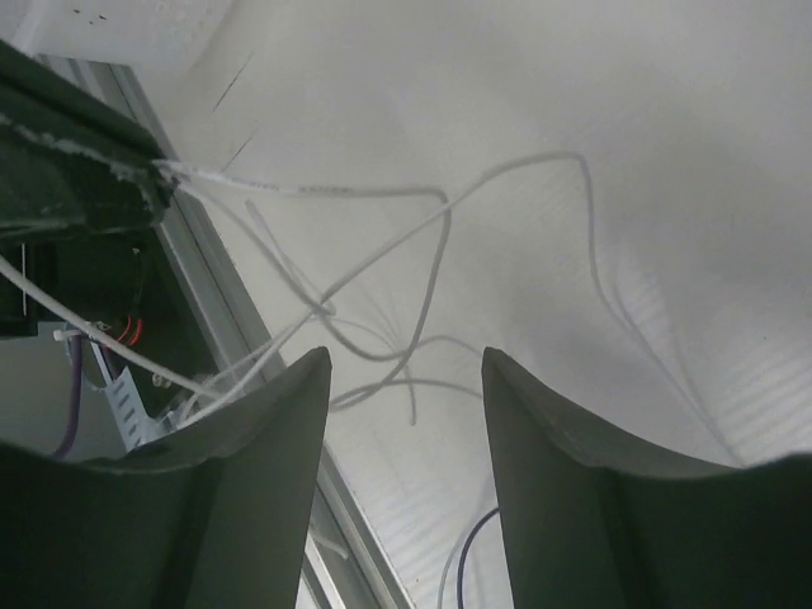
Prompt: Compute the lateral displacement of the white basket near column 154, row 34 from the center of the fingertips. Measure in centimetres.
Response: 15.4 cm left, approximately.

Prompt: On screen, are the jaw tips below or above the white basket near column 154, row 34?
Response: In the shot, the jaw tips are below the white basket near column 154, row 34.

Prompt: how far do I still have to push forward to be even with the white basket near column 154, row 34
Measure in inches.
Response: 9.2 in or so.

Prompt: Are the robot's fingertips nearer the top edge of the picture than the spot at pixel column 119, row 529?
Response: Yes.

